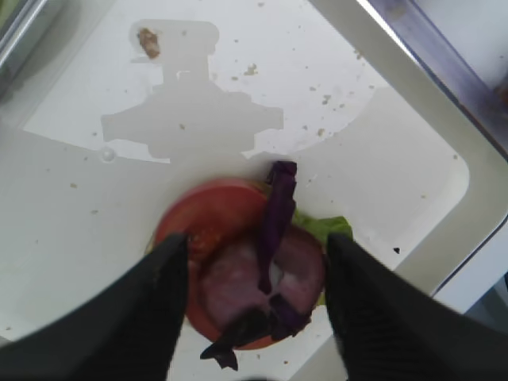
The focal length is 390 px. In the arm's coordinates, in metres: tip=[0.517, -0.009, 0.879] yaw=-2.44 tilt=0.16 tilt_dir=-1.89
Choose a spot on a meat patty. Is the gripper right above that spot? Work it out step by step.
Meat patty: at (239, 278)
Where the gripper would land: (239, 202)
Offset right in the image ≈ -0.001 m
Offset up in the image ≈ -0.034 m
Image right, in the arm's axes = (cos(yaw), sin(yaw)) = (cos(-2.44), sin(-2.44)) = (-0.764, -0.645)
Image up, in the arm's axes = (-sin(yaw), cos(yaw)) = (0.645, -0.764)
Move = offset right × image right + offset up × image up = -0.001 × (-0.764, -0.645) + (-0.034) × (0.645, -0.764) = (-0.021, 0.027) m
New position = tip + move = (0.517, -0.009) + (-0.021, 0.027) = (0.496, 0.018) m
Distance to move = √((-0.021)² + 0.027²) = 0.034 m
Lined up (within 0.02 m)? 0.034 ≥ 0.02, so no
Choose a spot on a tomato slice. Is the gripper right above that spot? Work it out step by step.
Tomato slice: at (207, 218)
Where the gripper would land: (239, 202)
Offset right in the image ≈ -0.015 m
Offset up in the image ≈ -0.007 m
Image right, in the arm's axes = (cos(yaw), sin(yaw)) = (cos(-2.44), sin(-2.44)) = (-0.764, -0.645)
Image up, in the arm's axes = (-sin(yaw), cos(yaw)) = (0.645, -0.764)
Move = offset right × image right + offset up × image up = -0.015 × (-0.764, -0.645) + (-0.007) × (0.645, -0.764) = (0.007, 0.015) m
New position = tip + move = (0.517, -0.009) + (0.007, 0.015) = (0.524, 0.006) m
Distance to move = √(0.007² + 0.015²) = 0.017 m
Lined up (within 0.02 m)? 0.017 < 0.02, so yes
